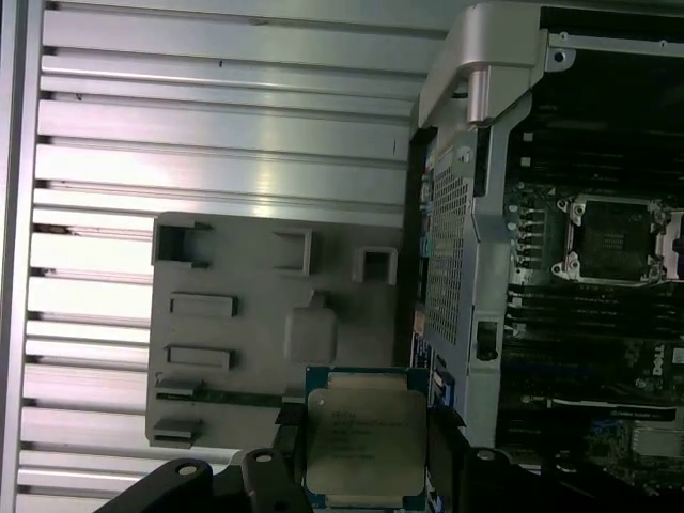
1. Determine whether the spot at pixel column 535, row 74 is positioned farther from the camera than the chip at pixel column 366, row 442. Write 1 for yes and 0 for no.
1
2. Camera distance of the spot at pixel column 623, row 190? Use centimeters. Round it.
around 36 cm
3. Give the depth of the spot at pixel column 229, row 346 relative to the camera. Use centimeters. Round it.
around 37 cm
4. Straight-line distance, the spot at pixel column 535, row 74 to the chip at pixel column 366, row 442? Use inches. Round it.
around 8 in
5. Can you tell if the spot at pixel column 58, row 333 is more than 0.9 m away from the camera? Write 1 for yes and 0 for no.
0
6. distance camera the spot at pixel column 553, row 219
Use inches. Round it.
around 14 in
